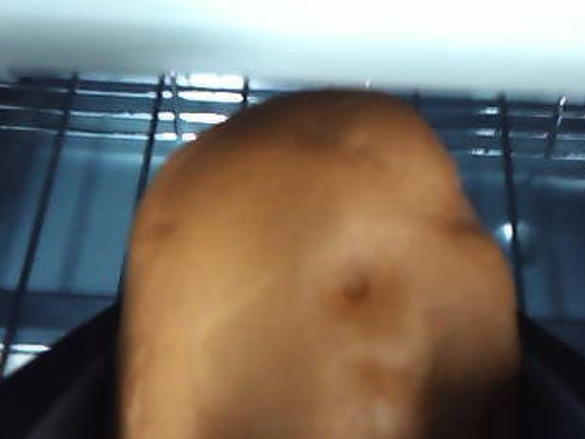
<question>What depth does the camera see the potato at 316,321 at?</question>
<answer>84mm</answer>
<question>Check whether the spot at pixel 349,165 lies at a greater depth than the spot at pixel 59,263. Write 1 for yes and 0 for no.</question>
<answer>0</answer>
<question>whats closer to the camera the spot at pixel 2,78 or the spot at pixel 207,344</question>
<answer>the spot at pixel 207,344</answer>
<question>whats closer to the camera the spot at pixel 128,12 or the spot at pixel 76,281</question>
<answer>the spot at pixel 128,12</answer>
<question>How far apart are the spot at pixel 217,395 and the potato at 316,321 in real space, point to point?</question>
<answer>13mm</answer>
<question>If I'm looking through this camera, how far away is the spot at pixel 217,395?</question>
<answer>84mm</answer>
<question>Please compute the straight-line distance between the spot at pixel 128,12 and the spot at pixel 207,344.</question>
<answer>38mm</answer>
